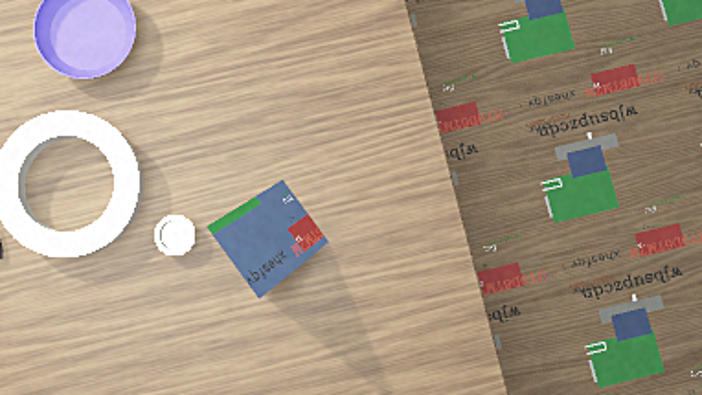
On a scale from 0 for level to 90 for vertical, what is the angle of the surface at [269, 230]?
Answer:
54 deg
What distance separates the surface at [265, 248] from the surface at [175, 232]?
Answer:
9.3 cm
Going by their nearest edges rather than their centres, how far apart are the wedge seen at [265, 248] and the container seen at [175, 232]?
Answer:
1.4 cm
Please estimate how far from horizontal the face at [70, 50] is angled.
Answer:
1 deg
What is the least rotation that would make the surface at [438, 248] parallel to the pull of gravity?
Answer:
90 deg
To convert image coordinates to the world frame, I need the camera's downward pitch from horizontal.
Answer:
83 deg
